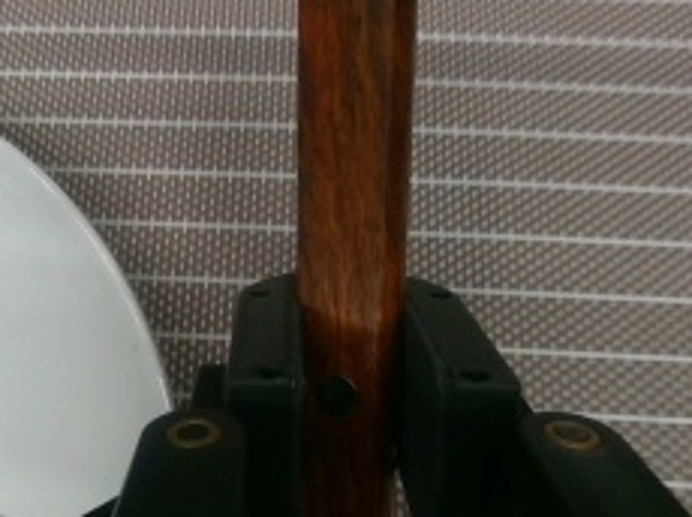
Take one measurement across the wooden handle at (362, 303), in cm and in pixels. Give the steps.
True size: about 1.4 cm
Opposite edges: (300, 303), (402, 303)
Apparent size = 402 - 300 = 102 px
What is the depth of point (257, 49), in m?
0.158
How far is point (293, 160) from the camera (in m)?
0.150
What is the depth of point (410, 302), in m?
0.094
